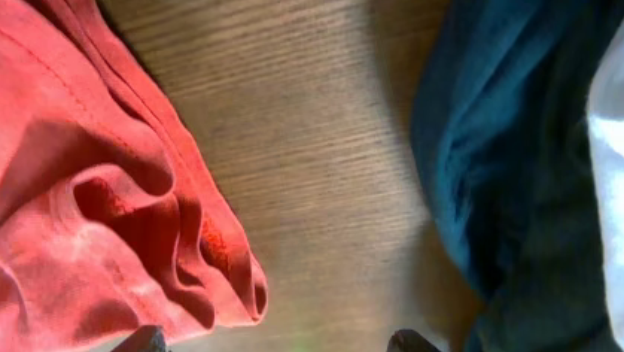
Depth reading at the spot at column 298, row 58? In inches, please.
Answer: 4.9 in.
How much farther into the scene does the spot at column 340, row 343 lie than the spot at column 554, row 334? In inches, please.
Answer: 3.7 in.
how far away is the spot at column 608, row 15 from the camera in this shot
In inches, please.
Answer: 3.4 in.
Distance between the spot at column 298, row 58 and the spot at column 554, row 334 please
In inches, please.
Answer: 4.3 in.
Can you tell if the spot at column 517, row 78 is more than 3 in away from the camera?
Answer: Yes.
